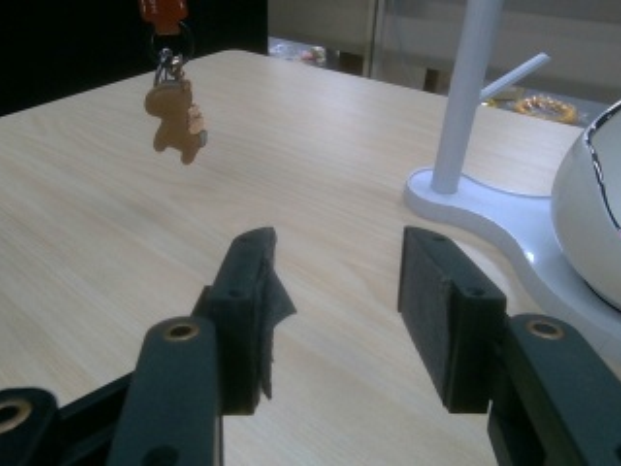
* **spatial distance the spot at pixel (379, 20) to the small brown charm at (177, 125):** 1525 mm
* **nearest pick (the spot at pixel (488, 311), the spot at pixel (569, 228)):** The spot at pixel (488, 311)
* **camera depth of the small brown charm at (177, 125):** 257 mm
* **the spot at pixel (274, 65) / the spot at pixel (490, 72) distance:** 1115 mm
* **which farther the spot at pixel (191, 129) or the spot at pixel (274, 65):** The spot at pixel (274, 65)
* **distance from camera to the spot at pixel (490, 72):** 1448 mm
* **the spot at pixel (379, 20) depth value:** 1559 mm
